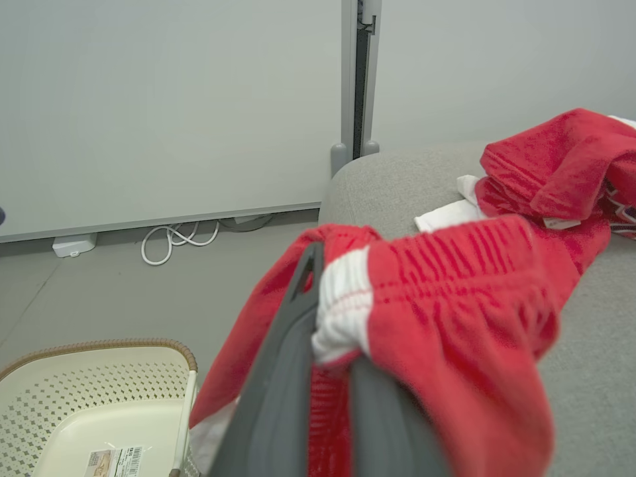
Distance from camera to the basket located at column 91, row 346: does it exceed 10 inches? Write 1 for yes and 0 for no.

1

Please give distance of the spot at column 629, row 171 from the basket located at column 91, row 346. In inches, please.

24.8

Work out how far the spot at column 56, row 161 is from the spot at column 116, row 218. In inches, please.

6.8

Give the 3D distance separating the spot at column 485, row 108 and the spot at column 57, row 136. In inches, please.

37.5

what depth is the spot at column 116, row 212 at
In inches, please.

31.8

Is the spot at column 57, row 136 nearer than 50 inches to the camera or not? Write 1 for yes and 0 for no.

1

Need the farther of the spot at column 56, row 161 and the spot at column 116, row 218 from the camera.

spot at column 116, row 218

